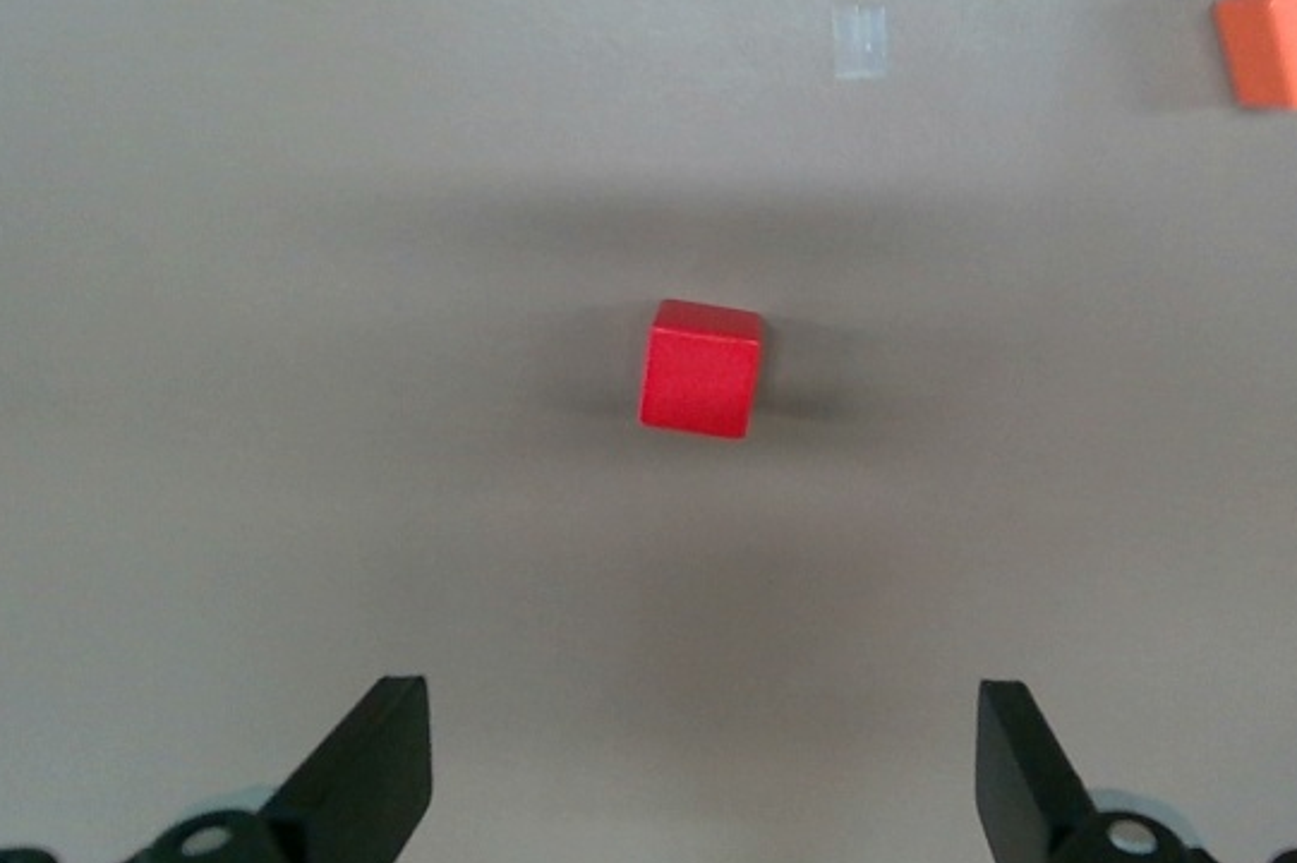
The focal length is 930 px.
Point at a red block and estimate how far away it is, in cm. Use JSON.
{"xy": [701, 351], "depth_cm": 41.5}
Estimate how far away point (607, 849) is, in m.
0.56
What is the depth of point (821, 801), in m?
0.55
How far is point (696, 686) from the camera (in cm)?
52.3
